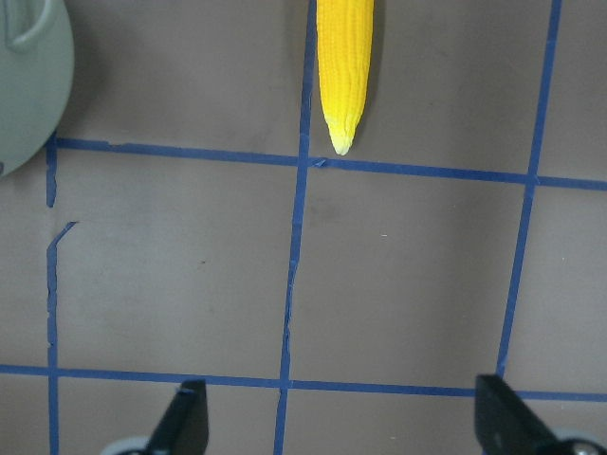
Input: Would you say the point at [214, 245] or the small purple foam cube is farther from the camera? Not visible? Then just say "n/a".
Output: n/a
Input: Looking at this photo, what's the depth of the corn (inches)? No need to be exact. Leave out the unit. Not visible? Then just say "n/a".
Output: 15
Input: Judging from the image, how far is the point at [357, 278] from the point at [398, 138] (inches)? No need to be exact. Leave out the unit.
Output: 6
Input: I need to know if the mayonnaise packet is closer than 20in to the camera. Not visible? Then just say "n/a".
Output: n/a
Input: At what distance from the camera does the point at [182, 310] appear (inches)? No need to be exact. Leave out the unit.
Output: 18
